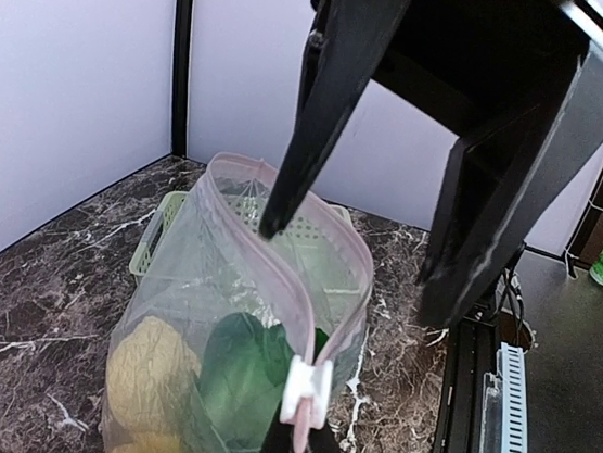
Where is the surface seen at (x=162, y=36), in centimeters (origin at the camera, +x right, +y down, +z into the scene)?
(-32.8, -44.7, 75.8)

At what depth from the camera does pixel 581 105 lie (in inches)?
2.57

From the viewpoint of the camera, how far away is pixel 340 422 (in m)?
0.374

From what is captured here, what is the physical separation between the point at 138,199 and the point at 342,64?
71.8cm

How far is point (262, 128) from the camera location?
863mm

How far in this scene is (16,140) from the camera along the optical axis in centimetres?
49.6

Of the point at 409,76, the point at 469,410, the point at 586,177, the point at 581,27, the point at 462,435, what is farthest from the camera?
the point at 586,177

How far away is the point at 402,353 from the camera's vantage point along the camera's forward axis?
0.468 m

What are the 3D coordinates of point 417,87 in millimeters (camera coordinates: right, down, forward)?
(40, -47, 117)

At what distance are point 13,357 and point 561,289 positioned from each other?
3.038ft

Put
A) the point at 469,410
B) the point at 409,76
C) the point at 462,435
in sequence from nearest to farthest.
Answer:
1. the point at 409,76
2. the point at 462,435
3. the point at 469,410

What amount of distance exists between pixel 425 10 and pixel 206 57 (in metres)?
0.857

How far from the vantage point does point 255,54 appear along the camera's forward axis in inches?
30.88

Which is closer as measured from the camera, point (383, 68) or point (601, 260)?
point (383, 68)

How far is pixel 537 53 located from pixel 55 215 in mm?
780

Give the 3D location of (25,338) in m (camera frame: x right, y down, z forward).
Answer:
(-0.357, 0.149, 0.377)

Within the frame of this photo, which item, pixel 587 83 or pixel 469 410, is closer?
pixel 587 83

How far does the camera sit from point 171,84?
2.815 feet

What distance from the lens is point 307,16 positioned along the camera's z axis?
0.701 metres

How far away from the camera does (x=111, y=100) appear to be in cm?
68.7

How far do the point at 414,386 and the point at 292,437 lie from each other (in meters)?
0.412

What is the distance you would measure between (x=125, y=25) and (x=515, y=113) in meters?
0.798

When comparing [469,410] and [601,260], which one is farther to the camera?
[601,260]
